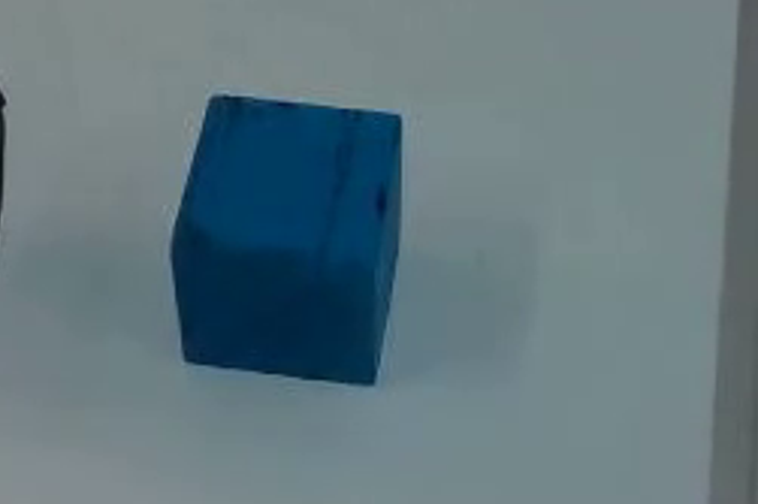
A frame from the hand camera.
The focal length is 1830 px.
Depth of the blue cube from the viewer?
43.7 centimetres

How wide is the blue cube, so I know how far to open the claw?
5.3 centimetres

